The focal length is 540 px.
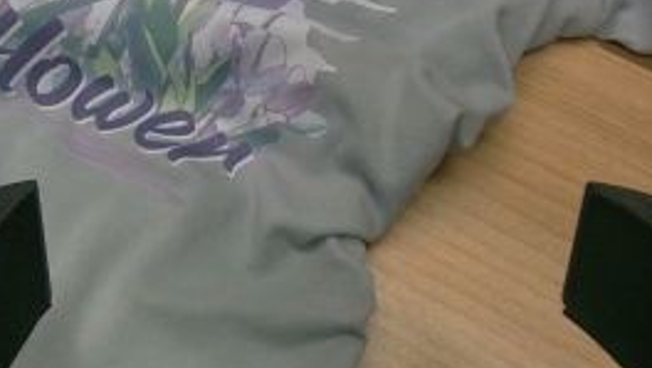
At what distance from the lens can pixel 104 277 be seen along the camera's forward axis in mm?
146

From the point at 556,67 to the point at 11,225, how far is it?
0.176m

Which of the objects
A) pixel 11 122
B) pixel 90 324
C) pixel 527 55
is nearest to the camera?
pixel 90 324

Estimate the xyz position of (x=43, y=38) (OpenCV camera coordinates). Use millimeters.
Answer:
(-90, -47, 160)

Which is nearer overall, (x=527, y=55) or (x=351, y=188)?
(x=351, y=188)

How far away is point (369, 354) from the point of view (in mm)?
148

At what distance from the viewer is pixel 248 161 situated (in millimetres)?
162

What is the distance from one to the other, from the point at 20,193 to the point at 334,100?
0.095 m

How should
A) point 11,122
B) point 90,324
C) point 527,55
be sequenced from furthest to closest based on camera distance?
point 527,55, point 11,122, point 90,324

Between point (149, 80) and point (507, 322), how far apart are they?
0.418ft

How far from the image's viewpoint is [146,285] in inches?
5.73

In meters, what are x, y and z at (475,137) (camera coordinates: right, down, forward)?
(0.042, -0.014, 0.160)

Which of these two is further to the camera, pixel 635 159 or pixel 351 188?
pixel 635 159

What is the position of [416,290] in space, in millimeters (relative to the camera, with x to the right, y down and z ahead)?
(25, 30, 156)

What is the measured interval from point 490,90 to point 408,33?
0.032 meters

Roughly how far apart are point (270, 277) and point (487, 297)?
60mm

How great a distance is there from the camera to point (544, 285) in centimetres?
15.9

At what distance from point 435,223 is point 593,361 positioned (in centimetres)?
5.2

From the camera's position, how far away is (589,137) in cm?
18.0

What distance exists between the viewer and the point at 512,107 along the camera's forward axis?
184mm

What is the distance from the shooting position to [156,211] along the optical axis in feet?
0.509

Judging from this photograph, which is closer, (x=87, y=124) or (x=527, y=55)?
(x=87, y=124)

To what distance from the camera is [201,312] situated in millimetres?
144
